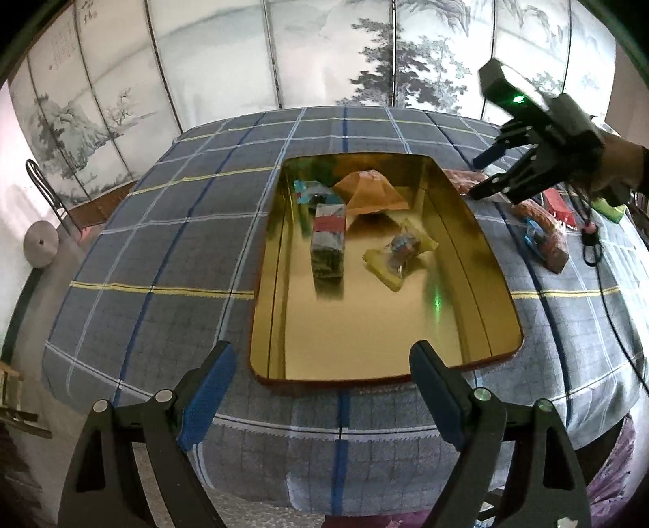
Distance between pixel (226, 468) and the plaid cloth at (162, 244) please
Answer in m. 0.261
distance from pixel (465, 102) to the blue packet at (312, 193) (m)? 1.134
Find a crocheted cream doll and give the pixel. Not in view
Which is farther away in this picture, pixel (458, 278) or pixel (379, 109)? pixel (379, 109)
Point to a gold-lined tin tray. (466, 325)
